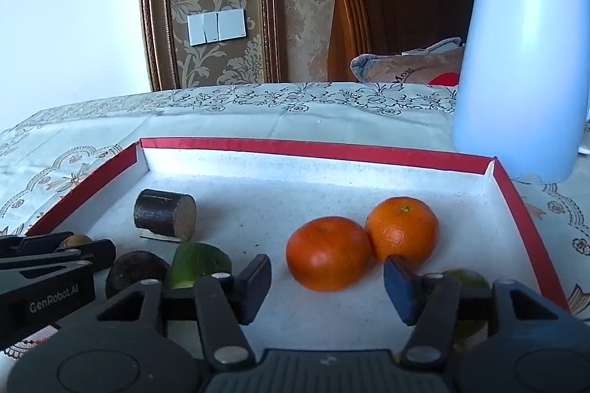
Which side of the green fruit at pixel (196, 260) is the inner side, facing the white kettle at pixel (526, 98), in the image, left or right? right
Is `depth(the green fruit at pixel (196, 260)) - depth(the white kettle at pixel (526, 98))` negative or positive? negative
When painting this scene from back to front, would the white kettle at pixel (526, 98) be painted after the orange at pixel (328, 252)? no
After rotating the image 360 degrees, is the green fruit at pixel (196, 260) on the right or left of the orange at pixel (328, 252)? left
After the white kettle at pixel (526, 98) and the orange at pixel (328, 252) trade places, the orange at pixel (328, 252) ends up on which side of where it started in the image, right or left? right
